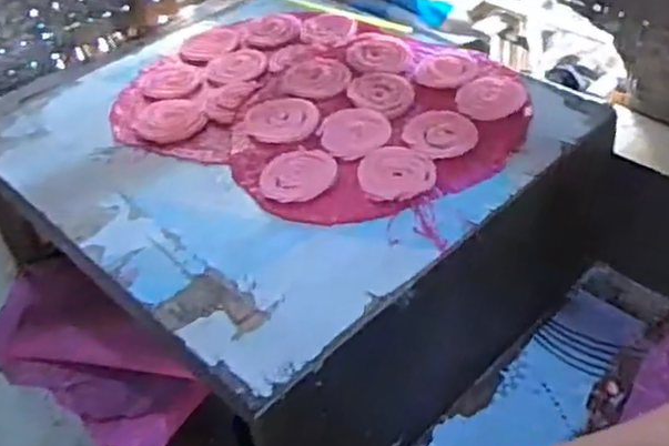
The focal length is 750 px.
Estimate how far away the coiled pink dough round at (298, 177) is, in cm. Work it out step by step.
Edge pixels: (258, 179), (338, 173)
Actual size ≈ 8.5 cm
Apparent size = √((338 − 258)² + (179 − 173)²) = 80 px
Depth = focal length × actual size / apparent size = 750 × 8.5 / 80 = 79.7 cm
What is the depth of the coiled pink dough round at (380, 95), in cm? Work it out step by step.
Edge pixels: (351, 81), (414, 103)
Actual size ≈ 8.0 cm
Apparent size = √((414 − 351)² + (103 − 81)²) = 67 px
Depth = focal length × actual size / apparent size = 750 × 8.0 / 67 = 89.6 cm
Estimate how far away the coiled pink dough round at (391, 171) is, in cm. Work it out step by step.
Edge pixels: (356, 174), (437, 174)
Actual size ≈ 8.4 cm
Apparent size = 437 − 356 = 81 px
Depth = focal length × actual size / apparent size = 750 × 8.4 / 81 = 77.8 cm
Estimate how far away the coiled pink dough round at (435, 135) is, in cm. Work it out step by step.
Edge pixels: (400, 134), (478, 134)
Actual size ≈ 8.7 cm
Apparent size = 478 − 400 = 78 px
Depth = focal length × actual size / apparent size = 750 × 8.7 / 78 = 83.7 cm
